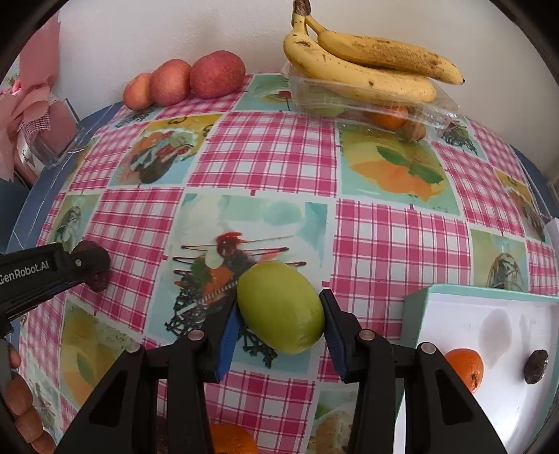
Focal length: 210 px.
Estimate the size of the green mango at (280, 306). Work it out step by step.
Real size ≈ 4.9 cm
Edges: (245, 271), (316, 342)
Size in pixels = √((316 − 245)² + (342 − 271)²) = 100 px
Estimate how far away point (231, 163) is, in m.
0.169
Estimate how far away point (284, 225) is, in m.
0.144
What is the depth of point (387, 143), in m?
0.174
